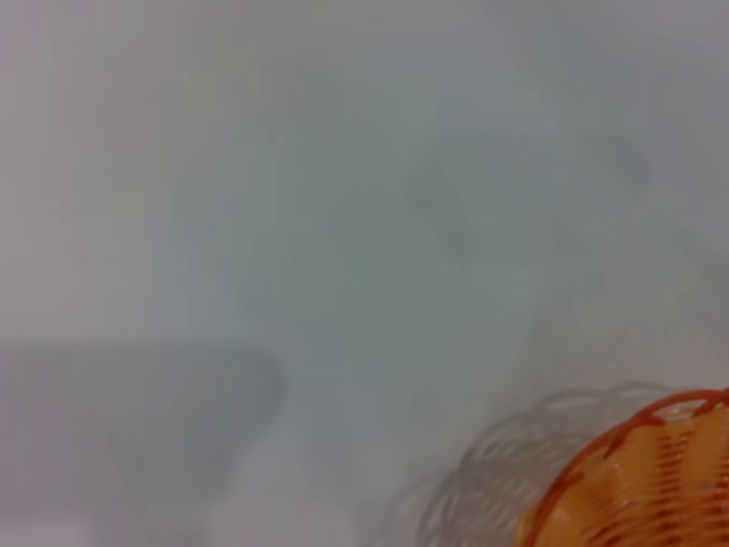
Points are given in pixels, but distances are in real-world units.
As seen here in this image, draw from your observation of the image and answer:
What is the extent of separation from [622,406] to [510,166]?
10.6 cm

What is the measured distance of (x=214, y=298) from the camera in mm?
241

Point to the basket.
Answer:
(644,478)

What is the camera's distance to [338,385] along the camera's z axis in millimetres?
239

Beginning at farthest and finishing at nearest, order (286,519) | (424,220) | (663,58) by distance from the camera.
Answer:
(663,58) > (424,220) > (286,519)

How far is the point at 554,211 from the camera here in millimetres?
291

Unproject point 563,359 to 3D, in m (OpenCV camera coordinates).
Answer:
(0.078, 0.031, 0.264)

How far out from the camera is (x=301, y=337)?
0.243 m

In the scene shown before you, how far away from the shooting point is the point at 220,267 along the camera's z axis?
9.69 inches

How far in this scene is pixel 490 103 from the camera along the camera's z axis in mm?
307

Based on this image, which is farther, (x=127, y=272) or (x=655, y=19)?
(x=655, y=19)

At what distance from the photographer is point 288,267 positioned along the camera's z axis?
0.828 feet

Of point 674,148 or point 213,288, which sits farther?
point 674,148

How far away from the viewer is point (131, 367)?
225mm

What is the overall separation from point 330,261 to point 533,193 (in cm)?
9.6

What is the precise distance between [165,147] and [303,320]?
0.275 ft

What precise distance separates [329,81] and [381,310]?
103mm

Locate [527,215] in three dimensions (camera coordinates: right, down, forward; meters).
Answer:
(0.071, -0.025, 0.287)
